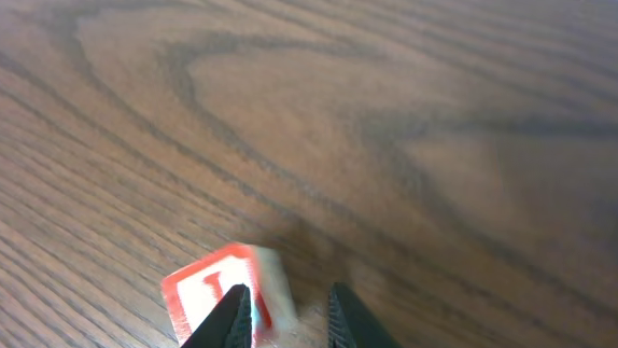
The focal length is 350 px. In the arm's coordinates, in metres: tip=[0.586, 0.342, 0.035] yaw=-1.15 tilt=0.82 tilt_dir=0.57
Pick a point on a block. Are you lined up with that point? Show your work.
Block: at (242, 264)
Going straight down, the gripper lands at: (299, 312)
Gap right in the picture ≈ -0.020 m
Gap up in the picture ≈ 0.017 m
Picture right, in the arm's axes = (cos(yaw), sin(yaw)) = (cos(-1.15), sin(-1.15)) = (0.408, -0.913)
Picture up, in the arm's axes = (-sin(yaw), cos(yaw)) = (0.913, 0.408)
Move = gap right × picture right + gap up × picture up = -0.020 × (0.408, -0.913) + 0.017 × (0.913, 0.408) = (0.007, 0.025) m
Goal = tip + move = (0.586, 0.342) + (0.007, 0.025) = (0.593, 0.367) m
Distance to move = √(0.007² + 0.025²) = 0.026 m
Lined up (within 0.02 m)? 0.026 ≥ 0.02, so no
